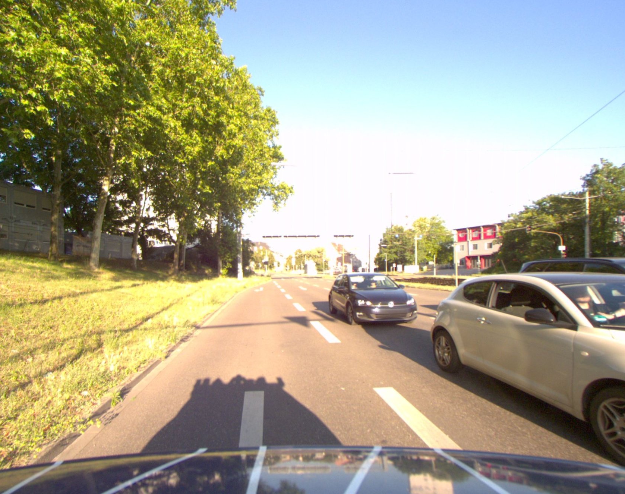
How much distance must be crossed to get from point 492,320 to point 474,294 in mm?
567

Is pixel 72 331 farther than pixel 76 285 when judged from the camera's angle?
No

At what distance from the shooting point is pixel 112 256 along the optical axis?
115 ft

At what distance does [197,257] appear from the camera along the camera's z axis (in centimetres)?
5052

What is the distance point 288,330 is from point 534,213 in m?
58.1

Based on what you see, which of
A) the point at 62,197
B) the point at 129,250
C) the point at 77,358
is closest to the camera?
the point at 77,358

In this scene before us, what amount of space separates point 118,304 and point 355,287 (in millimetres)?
8733

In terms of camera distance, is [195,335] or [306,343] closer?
[306,343]

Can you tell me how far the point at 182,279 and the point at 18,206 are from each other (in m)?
14.7

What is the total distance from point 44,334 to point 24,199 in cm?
2734

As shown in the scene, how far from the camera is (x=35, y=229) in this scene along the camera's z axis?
2635 cm

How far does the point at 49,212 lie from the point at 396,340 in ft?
108

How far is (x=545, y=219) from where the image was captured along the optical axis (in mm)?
53512

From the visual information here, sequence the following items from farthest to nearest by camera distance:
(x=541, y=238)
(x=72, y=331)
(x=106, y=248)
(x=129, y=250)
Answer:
1. (x=541, y=238)
2. (x=129, y=250)
3. (x=106, y=248)
4. (x=72, y=331)

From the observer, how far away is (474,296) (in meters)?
4.97

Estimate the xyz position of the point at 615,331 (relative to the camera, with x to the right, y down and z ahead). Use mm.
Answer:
(3253, 950, 4184)

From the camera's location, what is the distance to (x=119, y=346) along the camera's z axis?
272 inches

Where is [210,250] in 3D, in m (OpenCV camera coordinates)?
(-16.26, 0.53, 51.52)

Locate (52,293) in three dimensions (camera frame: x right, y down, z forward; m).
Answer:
(-8.94, 1.57, 10.34)

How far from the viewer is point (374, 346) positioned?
293 inches

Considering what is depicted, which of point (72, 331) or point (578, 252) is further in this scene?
point (578, 252)

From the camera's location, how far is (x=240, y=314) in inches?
517

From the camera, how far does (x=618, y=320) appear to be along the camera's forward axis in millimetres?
4270
